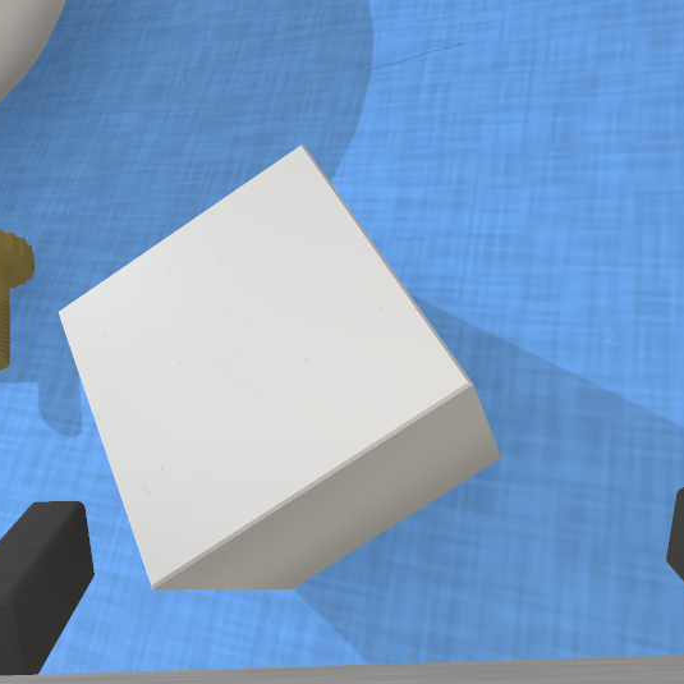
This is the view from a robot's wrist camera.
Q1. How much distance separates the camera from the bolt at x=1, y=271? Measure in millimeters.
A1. 194 millimeters

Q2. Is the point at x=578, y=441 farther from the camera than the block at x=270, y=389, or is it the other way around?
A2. the point at x=578, y=441

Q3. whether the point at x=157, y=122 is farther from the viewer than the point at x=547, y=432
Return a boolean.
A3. true

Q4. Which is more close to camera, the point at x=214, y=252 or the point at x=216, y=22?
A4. the point at x=214, y=252

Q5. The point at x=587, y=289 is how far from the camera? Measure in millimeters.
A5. 147 millimeters

